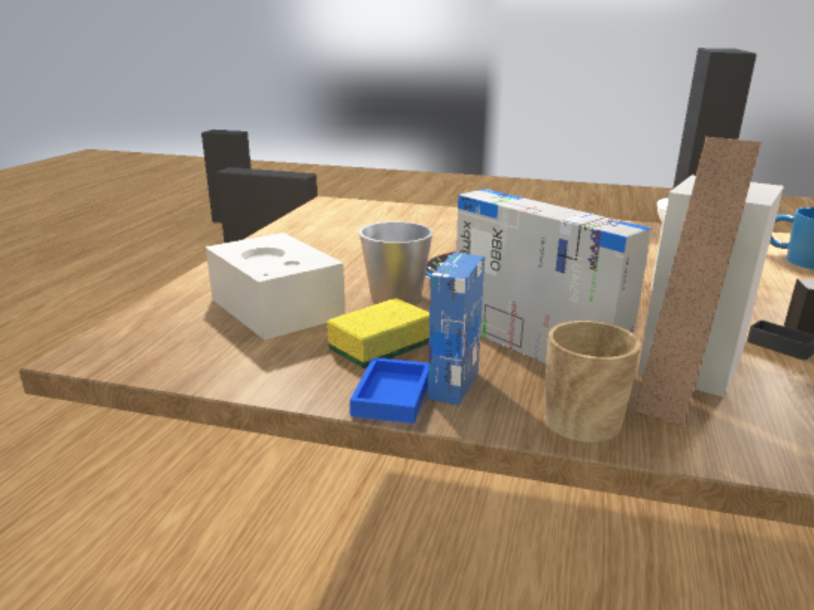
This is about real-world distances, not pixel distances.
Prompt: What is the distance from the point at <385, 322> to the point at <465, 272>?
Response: 15 centimetres

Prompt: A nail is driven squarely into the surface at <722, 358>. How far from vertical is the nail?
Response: 90°

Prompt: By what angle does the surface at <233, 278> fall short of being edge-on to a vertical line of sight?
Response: 0°

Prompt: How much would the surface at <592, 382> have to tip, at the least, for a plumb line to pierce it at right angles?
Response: 88°

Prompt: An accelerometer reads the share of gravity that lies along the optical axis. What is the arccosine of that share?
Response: 68°

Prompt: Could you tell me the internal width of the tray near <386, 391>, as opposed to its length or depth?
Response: 5 centimetres

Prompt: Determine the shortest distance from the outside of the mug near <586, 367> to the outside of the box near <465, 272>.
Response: 7 centimetres

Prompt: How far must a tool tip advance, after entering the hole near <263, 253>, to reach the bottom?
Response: 1 centimetre

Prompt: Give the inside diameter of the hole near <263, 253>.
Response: 5 centimetres

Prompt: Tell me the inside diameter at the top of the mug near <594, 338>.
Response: 7 centimetres

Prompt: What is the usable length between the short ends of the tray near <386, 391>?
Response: 7 centimetres

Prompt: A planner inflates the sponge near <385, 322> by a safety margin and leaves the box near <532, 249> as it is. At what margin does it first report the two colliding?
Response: 5 centimetres

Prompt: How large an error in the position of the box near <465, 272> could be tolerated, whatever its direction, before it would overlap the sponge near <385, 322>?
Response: 5 centimetres

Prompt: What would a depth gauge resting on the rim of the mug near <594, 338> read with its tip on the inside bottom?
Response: 8 centimetres

